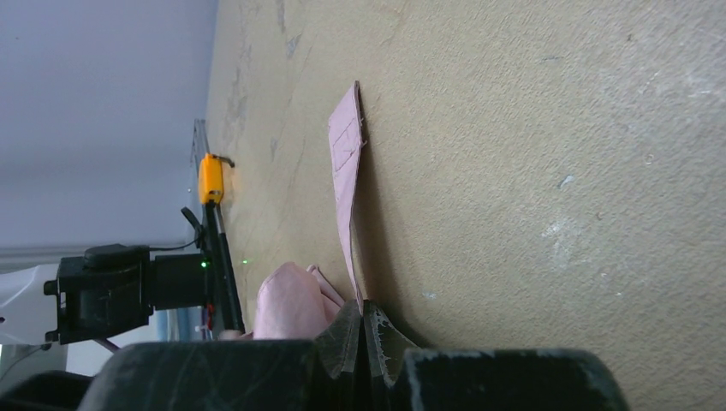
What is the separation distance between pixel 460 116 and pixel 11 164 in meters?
0.710

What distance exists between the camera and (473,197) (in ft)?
0.353

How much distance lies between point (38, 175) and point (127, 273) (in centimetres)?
35.8

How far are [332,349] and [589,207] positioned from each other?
0.214ft

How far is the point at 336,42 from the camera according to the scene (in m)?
0.186

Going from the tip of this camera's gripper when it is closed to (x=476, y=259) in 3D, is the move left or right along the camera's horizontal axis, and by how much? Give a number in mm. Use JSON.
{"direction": "right", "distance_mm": 33}

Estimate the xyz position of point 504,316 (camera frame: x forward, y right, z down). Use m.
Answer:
(0.098, 0.036, 0.028)

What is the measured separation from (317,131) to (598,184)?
0.154 meters

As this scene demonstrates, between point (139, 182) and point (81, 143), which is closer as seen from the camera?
point (81, 143)

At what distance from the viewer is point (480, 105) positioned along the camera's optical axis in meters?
0.106

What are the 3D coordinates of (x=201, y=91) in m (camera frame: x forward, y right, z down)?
(0.584, -0.266, -0.188)

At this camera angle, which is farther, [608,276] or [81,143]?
[81,143]

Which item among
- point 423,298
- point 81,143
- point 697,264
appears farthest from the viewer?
point 81,143

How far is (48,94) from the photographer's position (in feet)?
1.661

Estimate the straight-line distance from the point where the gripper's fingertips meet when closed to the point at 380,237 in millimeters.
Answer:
26

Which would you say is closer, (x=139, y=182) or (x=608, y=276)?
(x=608, y=276)

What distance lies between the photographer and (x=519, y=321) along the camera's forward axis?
9.5 centimetres

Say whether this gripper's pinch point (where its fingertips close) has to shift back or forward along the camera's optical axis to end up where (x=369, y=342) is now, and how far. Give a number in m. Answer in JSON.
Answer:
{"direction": "back", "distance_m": 0.053}

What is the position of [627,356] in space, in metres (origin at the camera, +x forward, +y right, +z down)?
(0.073, 0.051, 0.029)

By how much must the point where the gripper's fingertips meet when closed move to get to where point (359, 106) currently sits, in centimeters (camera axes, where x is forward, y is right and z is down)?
(1.8, -0.2, -8.2)

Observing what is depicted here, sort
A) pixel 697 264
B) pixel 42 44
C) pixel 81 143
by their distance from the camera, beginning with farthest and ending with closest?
1. pixel 81 143
2. pixel 42 44
3. pixel 697 264

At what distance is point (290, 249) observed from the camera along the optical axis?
242 millimetres

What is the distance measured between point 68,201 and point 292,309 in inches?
26.61

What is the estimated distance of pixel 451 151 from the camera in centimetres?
11.6

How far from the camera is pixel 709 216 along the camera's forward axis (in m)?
0.062

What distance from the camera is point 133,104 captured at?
1.831ft

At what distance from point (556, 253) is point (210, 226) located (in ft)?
1.479
